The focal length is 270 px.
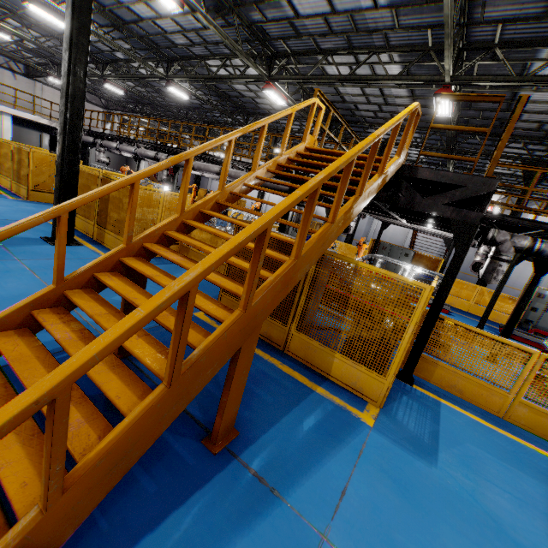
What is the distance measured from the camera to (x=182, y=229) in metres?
4.31

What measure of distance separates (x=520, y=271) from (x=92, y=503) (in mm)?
34146

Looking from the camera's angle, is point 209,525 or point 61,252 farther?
point 61,252

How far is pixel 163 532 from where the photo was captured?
229 centimetres

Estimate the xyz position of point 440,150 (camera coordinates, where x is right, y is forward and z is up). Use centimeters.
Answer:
(953, 1567, 708)

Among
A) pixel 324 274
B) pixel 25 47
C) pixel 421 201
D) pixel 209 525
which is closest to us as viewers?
pixel 209 525

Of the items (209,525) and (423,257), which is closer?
(209,525)

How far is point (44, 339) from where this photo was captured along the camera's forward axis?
4105 millimetres

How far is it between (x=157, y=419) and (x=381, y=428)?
3516 millimetres

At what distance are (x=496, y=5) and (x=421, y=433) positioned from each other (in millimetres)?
10655

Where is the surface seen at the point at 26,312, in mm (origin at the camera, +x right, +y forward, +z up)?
(-2705, 2990, -416)

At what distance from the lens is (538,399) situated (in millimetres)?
5094

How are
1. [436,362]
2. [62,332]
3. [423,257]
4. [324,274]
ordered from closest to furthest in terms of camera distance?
[62,332] < [324,274] < [436,362] < [423,257]

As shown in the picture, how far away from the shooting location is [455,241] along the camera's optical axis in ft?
16.9

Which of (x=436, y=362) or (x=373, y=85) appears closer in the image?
(x=436, y=362)

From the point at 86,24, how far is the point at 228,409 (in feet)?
31.8

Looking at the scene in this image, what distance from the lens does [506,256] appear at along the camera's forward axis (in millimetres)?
7453

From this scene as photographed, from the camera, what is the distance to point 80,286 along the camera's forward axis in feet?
11.0

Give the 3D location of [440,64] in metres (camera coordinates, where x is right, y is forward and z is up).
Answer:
(5.57, 9.16, 7.00)

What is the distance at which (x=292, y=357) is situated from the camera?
18.0ft

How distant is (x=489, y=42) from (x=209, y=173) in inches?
435

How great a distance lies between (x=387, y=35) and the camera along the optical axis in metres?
9.45

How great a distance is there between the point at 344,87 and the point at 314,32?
4.18 meters
